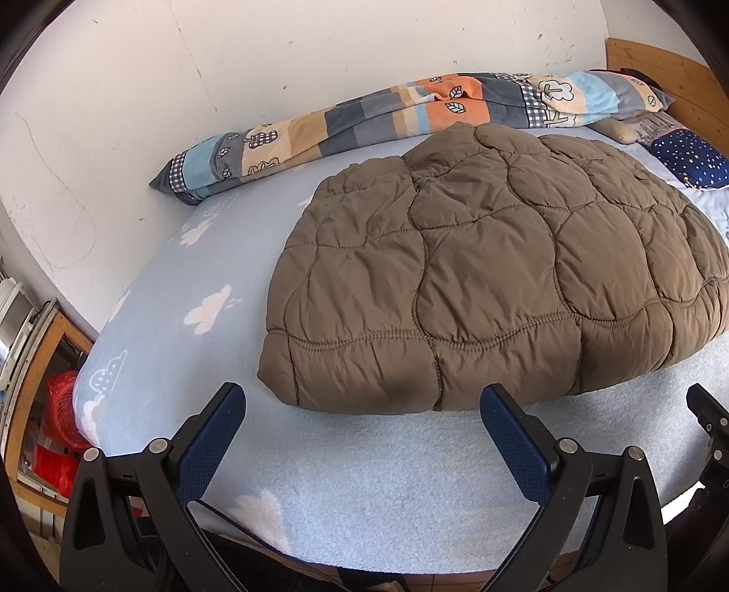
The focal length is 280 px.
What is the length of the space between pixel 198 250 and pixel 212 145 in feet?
1.406

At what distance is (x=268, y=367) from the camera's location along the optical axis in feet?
0.653

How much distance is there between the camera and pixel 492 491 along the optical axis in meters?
0.152

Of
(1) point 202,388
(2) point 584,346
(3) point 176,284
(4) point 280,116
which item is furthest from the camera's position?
(4) point 280,116

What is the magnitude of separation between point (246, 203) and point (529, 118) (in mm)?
814

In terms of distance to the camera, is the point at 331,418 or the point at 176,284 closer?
the point at 331,418

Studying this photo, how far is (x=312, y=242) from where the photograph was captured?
26.3cm

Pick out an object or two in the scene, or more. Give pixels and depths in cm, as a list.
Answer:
- light-blue cloud-print bedsheet (192,292): 43.8 cm

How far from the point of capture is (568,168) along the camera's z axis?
192 millimetres

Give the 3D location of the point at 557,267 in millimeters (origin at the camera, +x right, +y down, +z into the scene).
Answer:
(127, -25, 151)

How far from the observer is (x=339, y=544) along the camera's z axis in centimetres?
15.4

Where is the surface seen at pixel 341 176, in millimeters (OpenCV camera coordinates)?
(-28, -167, 338)

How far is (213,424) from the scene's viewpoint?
7.8 cm

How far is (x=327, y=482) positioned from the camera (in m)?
0.191

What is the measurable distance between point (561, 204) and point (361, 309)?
0.180 metres

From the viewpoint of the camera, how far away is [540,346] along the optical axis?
0.142 m

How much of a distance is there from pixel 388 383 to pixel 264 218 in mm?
495

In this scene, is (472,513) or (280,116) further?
(280,116)
